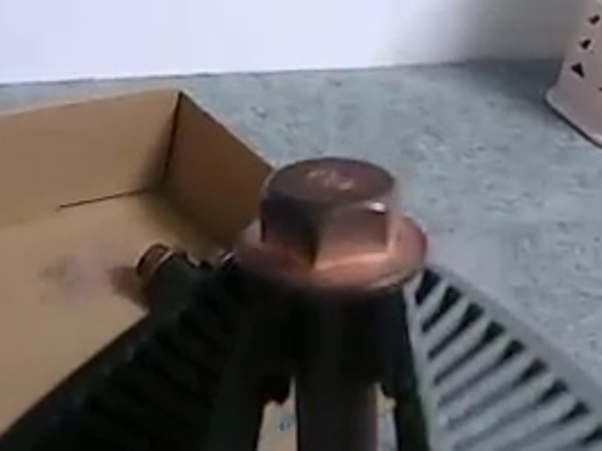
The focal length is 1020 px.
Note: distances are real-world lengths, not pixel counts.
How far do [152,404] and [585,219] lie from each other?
16.96 inches

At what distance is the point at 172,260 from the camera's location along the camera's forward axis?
1.233ft

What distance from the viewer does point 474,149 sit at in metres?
0.54

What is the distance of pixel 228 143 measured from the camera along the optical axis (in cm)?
40.5

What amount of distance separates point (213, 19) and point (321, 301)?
434mm

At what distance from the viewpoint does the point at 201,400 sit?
104 mm

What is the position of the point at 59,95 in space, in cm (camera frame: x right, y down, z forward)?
(-11.5, -6.2, 49.1)

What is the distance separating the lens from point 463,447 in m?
0.09

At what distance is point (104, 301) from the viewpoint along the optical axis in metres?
0.38

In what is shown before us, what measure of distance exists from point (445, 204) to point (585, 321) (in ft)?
0.30

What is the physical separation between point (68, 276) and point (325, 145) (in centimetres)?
16.9

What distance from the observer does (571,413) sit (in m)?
0.09

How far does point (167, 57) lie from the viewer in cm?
52.7

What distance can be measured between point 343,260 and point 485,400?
23 mm

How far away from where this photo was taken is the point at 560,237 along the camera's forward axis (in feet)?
1.59

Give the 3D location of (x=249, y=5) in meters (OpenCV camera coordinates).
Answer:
(-0.028, -0.116, 0.532)

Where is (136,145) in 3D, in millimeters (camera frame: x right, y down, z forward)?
(-67, -33, 418)
